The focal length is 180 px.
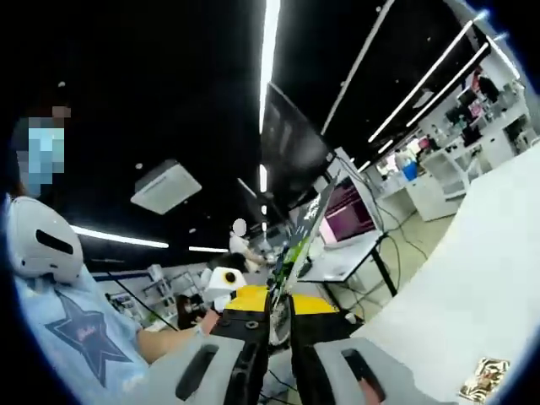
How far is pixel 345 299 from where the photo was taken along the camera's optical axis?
1844 mm

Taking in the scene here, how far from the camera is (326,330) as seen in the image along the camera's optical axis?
0.207 feet

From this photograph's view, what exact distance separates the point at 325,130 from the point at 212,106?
2.503 meters

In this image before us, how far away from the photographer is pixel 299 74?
201.4cm

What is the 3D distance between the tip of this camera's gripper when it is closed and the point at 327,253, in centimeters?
68.8

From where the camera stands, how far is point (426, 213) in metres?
2.097

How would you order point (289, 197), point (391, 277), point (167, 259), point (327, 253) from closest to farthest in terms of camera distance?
point (327, 253)
point (289, 197)
point (391, 277)
point (167, 259)

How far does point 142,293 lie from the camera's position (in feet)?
10.959

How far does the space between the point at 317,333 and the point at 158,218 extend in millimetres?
4010

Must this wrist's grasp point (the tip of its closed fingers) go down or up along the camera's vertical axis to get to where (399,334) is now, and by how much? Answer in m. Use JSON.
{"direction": "down", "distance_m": 0.191}

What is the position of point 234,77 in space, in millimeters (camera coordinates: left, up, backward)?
(545, 1546, -1574)

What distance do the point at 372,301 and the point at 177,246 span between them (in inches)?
191.75

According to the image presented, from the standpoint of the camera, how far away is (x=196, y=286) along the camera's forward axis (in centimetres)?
489.6

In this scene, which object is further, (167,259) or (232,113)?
(167,259)

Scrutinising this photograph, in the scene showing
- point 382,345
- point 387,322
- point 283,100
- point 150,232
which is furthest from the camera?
point 150,232

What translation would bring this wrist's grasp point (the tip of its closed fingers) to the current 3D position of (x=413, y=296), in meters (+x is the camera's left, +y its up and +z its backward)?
(-0.312, -0.153, -0.182)

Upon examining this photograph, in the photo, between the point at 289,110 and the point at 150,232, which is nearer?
the point at 289,110

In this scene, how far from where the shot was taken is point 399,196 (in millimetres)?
2800

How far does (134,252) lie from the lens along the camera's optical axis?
3.396 meters

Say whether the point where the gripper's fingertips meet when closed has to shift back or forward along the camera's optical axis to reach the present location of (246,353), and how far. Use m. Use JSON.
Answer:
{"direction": "back", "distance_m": 0.079}

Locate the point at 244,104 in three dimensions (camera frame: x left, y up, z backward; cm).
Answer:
(48.5, 140.1, -199.3)

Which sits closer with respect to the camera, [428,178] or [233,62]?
[233,62]

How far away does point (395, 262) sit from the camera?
1957 mm

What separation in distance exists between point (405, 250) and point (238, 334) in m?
2.709

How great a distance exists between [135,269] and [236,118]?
530.7 centimetres

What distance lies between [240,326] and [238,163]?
10.351 feet

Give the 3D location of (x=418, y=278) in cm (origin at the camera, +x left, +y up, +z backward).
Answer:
(-37.7, -18.5, -35.7)
